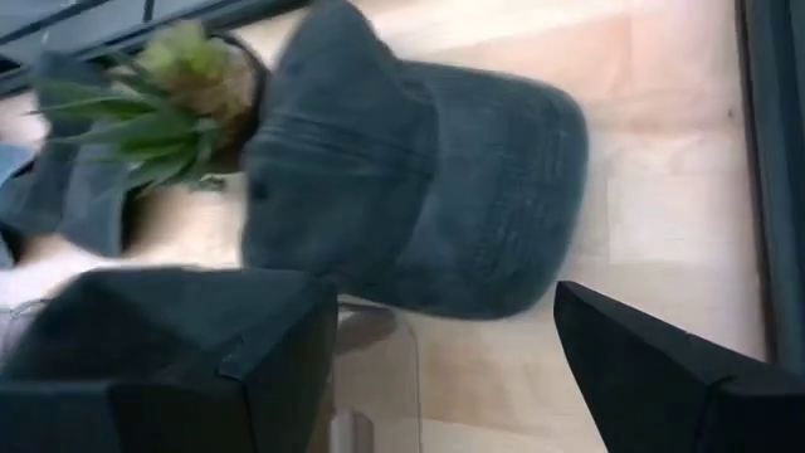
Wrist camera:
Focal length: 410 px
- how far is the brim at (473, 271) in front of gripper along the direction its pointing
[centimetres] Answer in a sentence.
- The gripper's remaining advance to be level with the brim at (473, 271) is 9.3cm.
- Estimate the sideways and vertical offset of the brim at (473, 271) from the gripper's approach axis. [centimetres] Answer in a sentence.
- To center the brim at (473, 271) on the tool axis, the gripper moves 2.5cm to the right and 3.9cm down.
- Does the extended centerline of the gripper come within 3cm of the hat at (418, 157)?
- yes
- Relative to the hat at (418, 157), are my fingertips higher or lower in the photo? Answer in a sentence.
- In the photo, the fingertips appear lower than the hat at (418, 157).
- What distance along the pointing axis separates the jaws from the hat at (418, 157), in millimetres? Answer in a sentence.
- The forward offset of the hat at (418, 157) from the gripper's fingertips along the gripper's pointing direction is 118mm.
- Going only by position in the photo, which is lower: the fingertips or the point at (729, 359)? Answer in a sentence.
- In the photo, the point at (729, 359) appears lower than the fingertips.
